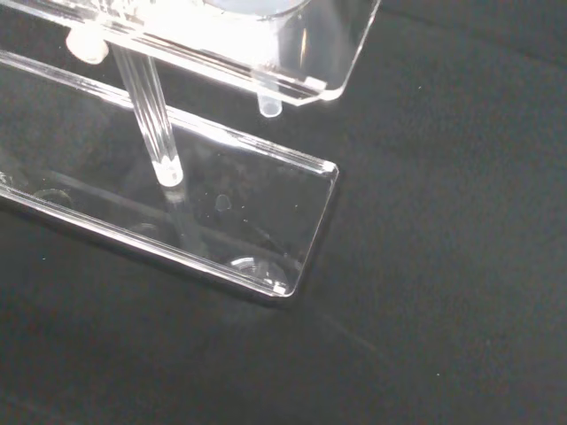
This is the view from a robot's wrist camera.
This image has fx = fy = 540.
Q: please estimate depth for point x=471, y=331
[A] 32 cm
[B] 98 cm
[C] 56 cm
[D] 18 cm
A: [A] 32 cm
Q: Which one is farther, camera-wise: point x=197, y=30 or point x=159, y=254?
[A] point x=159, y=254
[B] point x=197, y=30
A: [A] point x=159, y=254
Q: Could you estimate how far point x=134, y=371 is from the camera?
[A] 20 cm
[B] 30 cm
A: [B] 30 cm
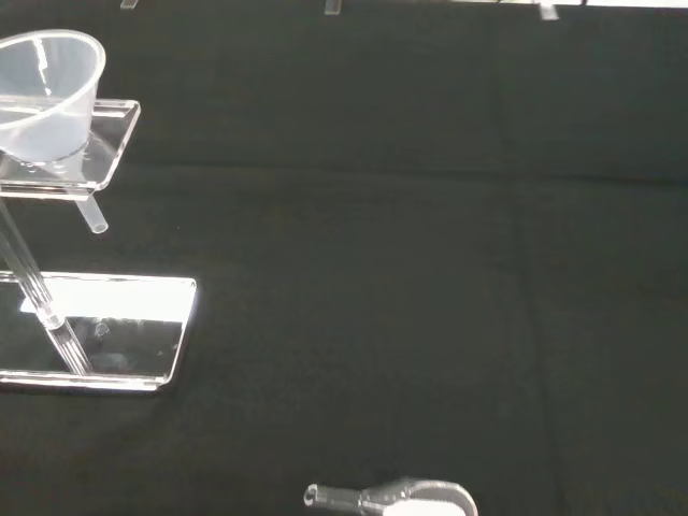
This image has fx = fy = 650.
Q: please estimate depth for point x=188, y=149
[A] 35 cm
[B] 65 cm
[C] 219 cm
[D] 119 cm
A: [B] 65 cm
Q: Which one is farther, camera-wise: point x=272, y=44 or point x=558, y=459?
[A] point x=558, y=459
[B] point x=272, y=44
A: [B] point x=272, y=44
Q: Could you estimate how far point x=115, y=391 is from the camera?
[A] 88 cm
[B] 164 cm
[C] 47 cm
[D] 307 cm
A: [C] 47 cm
